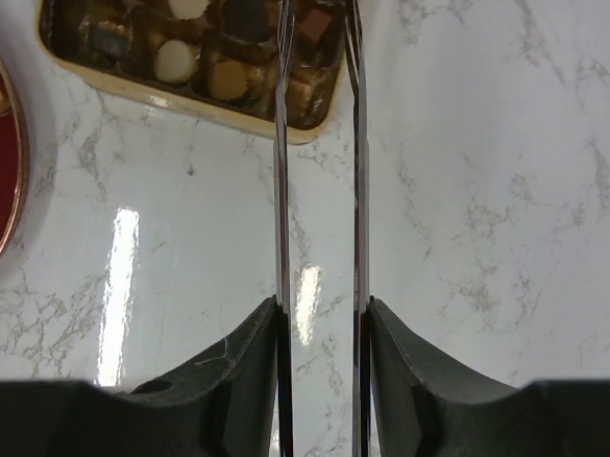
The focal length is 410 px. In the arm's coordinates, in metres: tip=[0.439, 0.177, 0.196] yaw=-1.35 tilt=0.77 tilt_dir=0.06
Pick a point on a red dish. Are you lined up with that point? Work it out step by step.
Red dish: at (10, 129)
Where the gripper would land, going straight down: (288, 253)
Gap right in the image ≈ -0.192 m
Gap up in the image ≈ 0.092 m
Image right, in the arm's axes = (cos(yaw), sin(yaw)) = (cos(-1.35), sin(-1.35)) = (0.219, -0.976)
Image up, in the arm's axes = (-sin(yaw), cos(yaw)) = (0.976, 0.219)
Move = gap right * image right + gap up * image up = -0.192 * (0.219, -0.976) + 0.092 * (0.976, 0.219) = (0.048, 0.208) m
New position = tip + move = (0.439, 0.177) + (0.048, 0.208) = (0.487, 0.385) m
Distance to move = sqrt(0.048^2 + 0.208^2) = 0.213 m
Lined up (within 0.02 m)? 0.213 >= 0.02, so no
